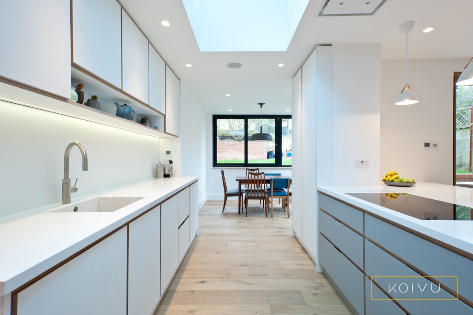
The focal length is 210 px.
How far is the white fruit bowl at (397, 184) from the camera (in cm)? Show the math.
Endpoints: (383, 183), (415, 184)
Real span ≈ 33.1 cm
Span in pixels = sqrt((415 - 383)^2 + (184 - 183)^2) = 32 px
Depth = focal length * real span / span in pixels = 210 * 33.1 / 32 = 217.2 cm
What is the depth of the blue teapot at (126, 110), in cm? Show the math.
Endpoints: (114, 102), (133, 120)
Real span ≈ 23.6 cm
Span in pixels = sqrt((133 - 114)^2 + (120 - 102)^2) = 26 px
Depth = focal length * real span / span in pixels = 210 * 23.6 / 26 = 190.6 cm
